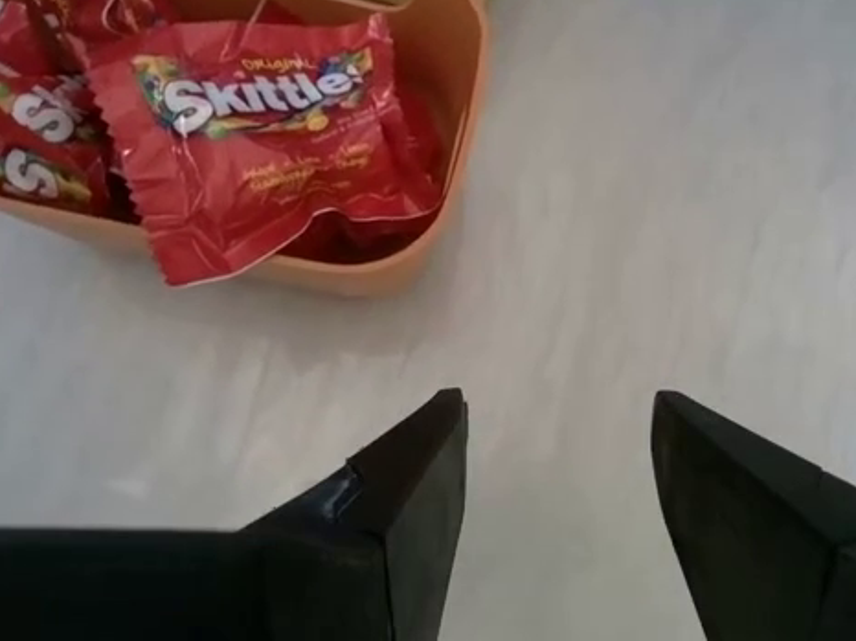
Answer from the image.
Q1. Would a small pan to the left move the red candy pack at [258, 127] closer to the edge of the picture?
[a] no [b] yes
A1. a

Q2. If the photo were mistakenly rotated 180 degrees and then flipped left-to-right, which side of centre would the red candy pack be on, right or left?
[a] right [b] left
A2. b

